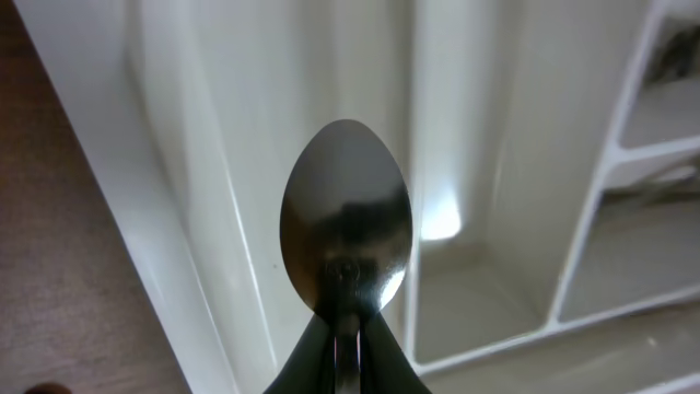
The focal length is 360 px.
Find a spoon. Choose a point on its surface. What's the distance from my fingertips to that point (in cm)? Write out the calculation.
Where the fingertips would meet: at (347, 323), depth ≈ 9.5 cm
Spoon: at (346, 224), depth ≈ 7.4 cm
Ahead = object depth − fingertip depth = 7.4 − 9.5 = -2.1 cm
Right of the fingertips ≈ 0.0 cm
Down from the fingertips ≈ -2.8 cm
Total distance = √(ahead² + right² + down²) = √((-2.1)² + 0.0² + (-2.8)²) = 3.5 cm
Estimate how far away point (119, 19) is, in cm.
9.9
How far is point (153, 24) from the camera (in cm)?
11.7
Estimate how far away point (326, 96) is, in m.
0.144
